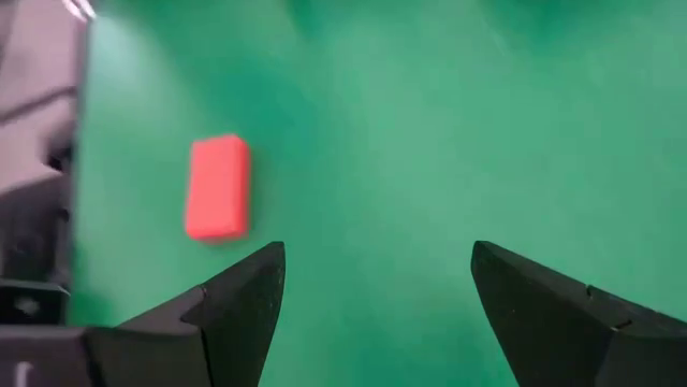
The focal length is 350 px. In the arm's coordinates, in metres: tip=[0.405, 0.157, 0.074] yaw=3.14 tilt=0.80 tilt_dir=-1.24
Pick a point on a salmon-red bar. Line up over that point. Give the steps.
Salmon-red bar: at (220, 154)
Going straight down, the gripper lands at: (408, 282)
Error right in the picture ≈ -0.100 m
Error up in the picture ≈ 0.073 m
Picture right, in the arm's axes = (cos(yaw), sin(yaw)) = (cos(3.14), sin(3.14)) = (-1.000, 0.002)
Picture up, in the arm's axes = (-sin(yaw), cos(yaw)) = (-0.002, -1.000)
Move = error right · picture right + error up · picture up = -0.100 · (-1.000, 0.002) + 0.073 · (-0.002, -1.000) = (0.100, -0.073) m
Target = tip + move = (0.405, 0.157) + (0.100, -0.073) = (0.505, 0.084) m
Distance to move = √(0.100² + (-0.073)²) = 0.124 m
Lined up already (within 0.02 m)? 0.124 ≥ 0.02, so no
